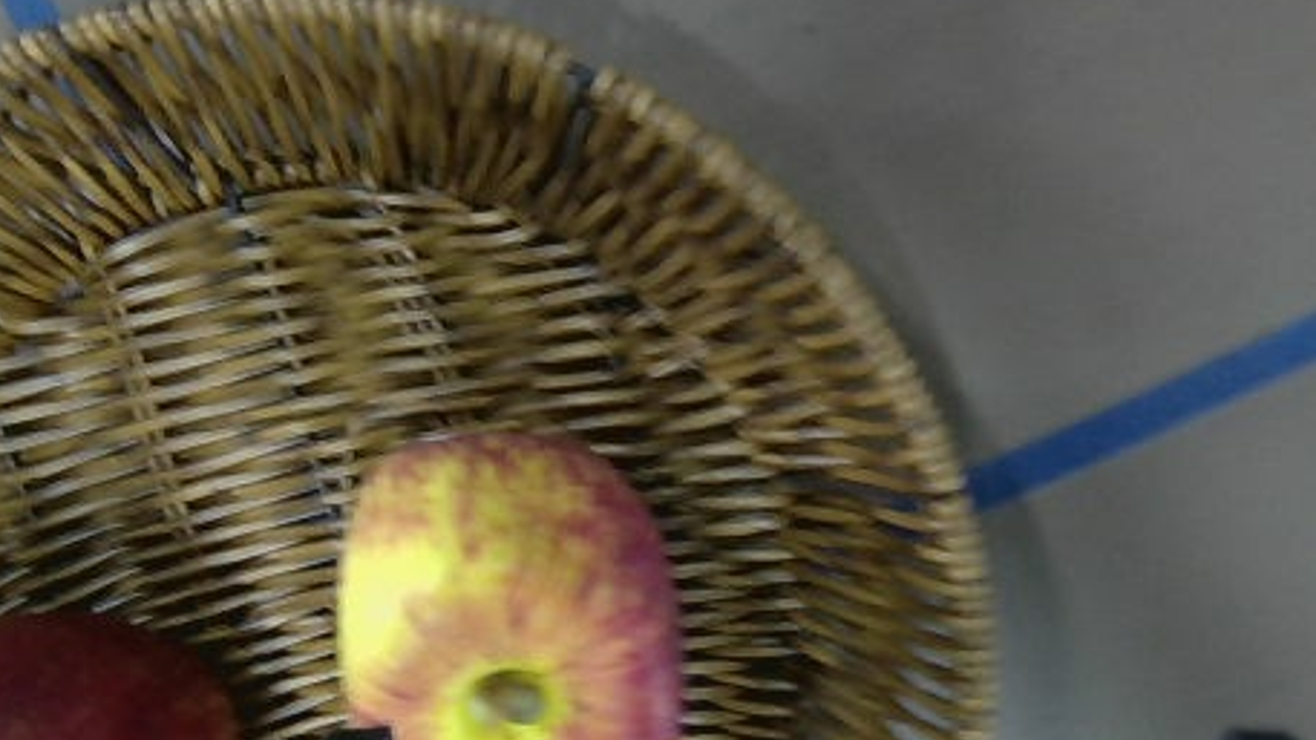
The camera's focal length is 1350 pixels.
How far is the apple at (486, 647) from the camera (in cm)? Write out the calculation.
Real size ~ 6.1 cm
Edges: (342, 659), (678, 633)
Apparent size = sqrt((678 - 342)**2 + (659 - 633)**2) = 337 px
Distance = focal length * real size / apparent size = 1350 * 6.1 / 337 = 24.4 cm
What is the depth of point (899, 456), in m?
0.259
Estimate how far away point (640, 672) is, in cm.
24.2
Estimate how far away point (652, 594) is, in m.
0.246
